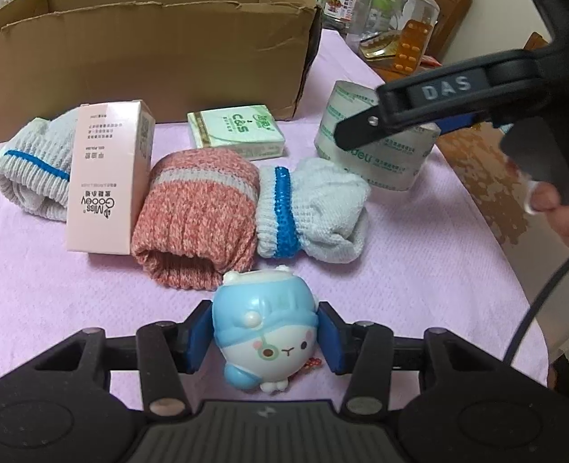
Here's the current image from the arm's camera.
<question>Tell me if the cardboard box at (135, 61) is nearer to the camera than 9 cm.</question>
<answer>No</answer>
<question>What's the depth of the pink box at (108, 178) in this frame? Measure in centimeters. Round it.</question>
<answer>Approx. 14 cm</answer>
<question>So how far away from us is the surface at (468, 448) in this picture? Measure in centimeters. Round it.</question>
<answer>Approx. 4 cm</answer>
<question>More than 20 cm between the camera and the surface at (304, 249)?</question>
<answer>No</answer>
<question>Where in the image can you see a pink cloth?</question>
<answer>(0, 286)</answer>
